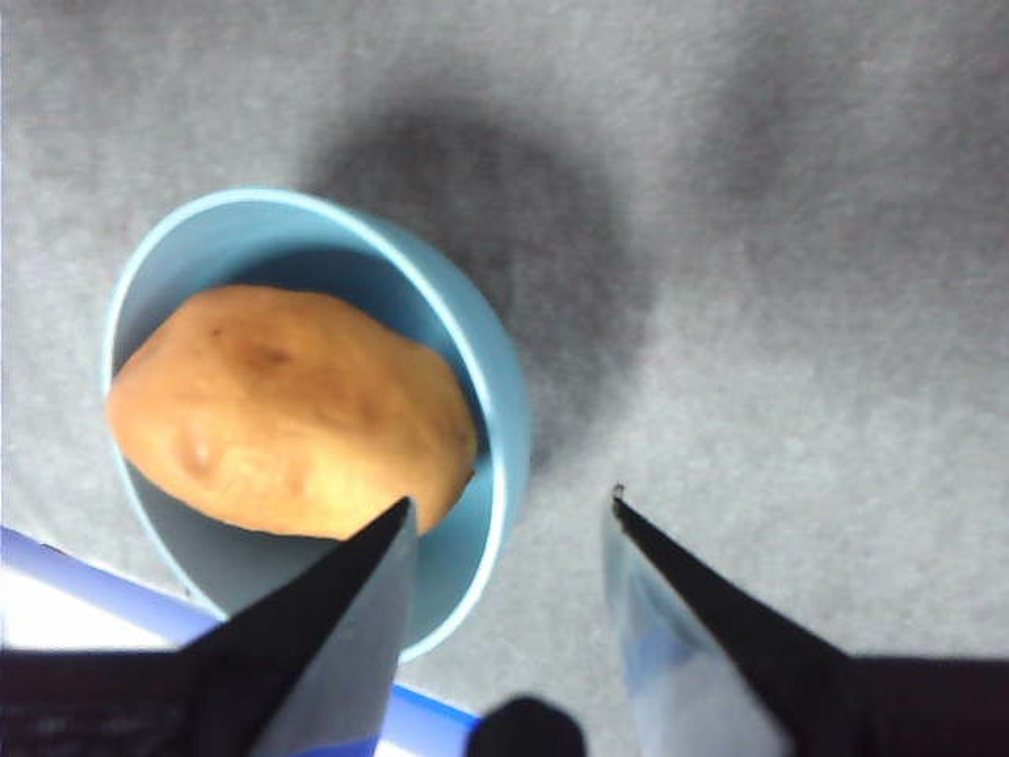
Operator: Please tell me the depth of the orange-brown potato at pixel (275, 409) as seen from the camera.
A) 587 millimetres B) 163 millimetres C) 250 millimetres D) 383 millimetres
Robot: B
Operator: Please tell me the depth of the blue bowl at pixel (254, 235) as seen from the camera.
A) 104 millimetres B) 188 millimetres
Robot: B
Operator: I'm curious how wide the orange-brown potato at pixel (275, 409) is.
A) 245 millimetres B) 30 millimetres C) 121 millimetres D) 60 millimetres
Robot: D
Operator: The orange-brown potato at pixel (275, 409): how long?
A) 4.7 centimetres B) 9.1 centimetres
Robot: B
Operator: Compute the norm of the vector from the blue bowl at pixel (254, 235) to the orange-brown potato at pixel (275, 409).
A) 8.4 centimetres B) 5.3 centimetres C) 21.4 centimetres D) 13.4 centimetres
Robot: B
